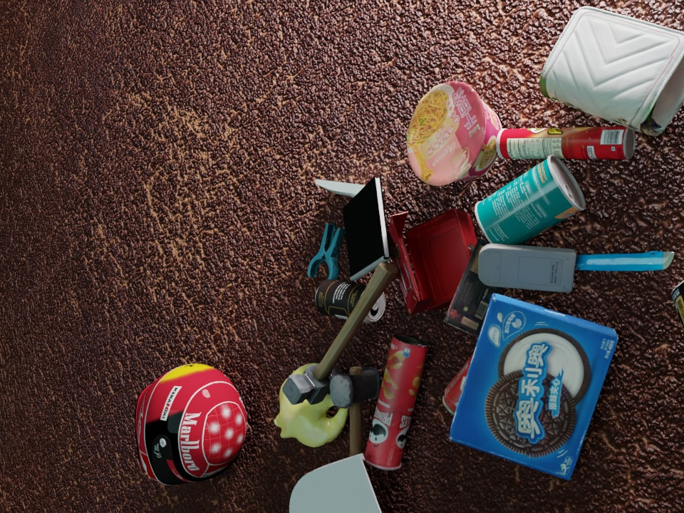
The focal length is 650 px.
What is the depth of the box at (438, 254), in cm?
114.0
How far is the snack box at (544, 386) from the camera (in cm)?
100.3
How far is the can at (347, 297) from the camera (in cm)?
125.6
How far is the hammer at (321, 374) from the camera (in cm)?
117.6
